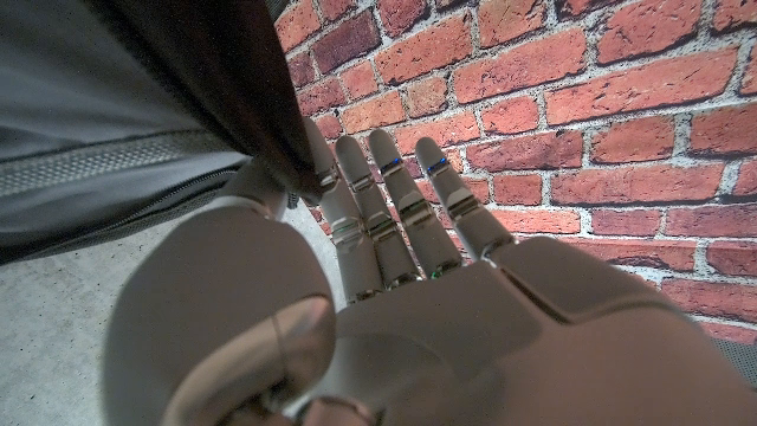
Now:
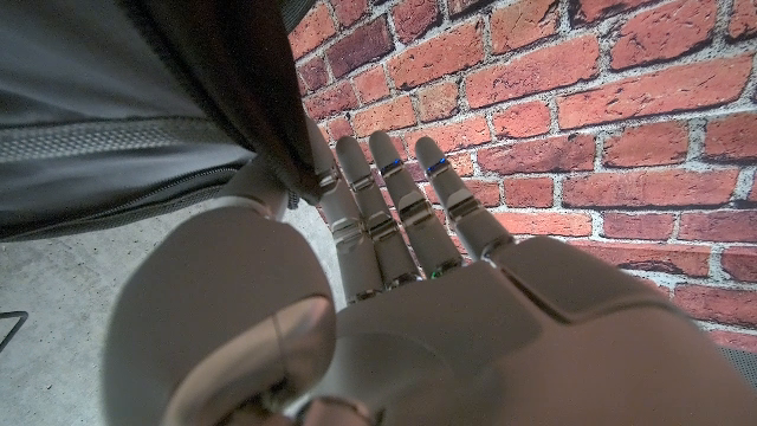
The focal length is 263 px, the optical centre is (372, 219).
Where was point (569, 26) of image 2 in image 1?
[556, 19]
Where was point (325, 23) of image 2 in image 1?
[310, 17]
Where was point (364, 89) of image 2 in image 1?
[352, 85]
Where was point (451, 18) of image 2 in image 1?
[438, 11]
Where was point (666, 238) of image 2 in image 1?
[653, 234]
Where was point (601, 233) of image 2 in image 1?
[589, 230]
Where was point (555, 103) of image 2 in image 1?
[543, 98]
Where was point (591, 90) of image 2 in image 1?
[579, 85]
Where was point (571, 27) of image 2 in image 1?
[558, 20]
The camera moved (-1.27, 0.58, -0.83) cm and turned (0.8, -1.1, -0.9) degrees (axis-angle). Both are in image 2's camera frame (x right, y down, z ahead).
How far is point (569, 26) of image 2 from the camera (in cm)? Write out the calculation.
In image 1: (556, 19)
Lens distortion: small, but non-square pixels can throw off triangulation
Estimated depth ≈ 35.8 cm
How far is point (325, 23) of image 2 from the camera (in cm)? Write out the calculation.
In image 1: (310, 17)
Lens distortion: small, but non-square pixels can throw off triangulation
Estimated depth ≈ 55.8 cm
